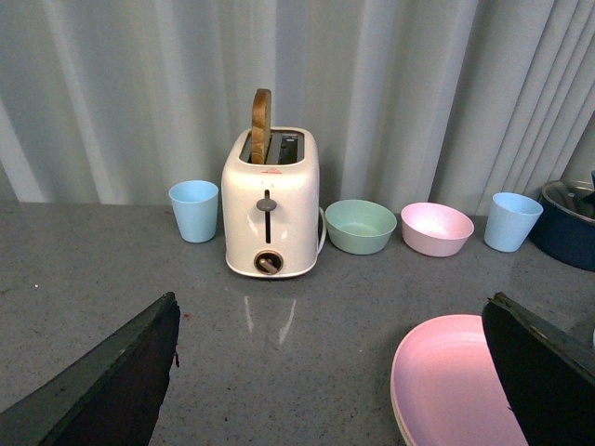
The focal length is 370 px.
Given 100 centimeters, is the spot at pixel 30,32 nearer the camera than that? Yep.
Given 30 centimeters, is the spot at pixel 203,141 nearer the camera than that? Nope.
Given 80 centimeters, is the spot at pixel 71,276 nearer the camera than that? Yep.
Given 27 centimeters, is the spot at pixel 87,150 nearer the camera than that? Nope.
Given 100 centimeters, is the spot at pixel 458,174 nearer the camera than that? Yep.
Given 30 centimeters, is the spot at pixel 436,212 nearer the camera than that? Nope.
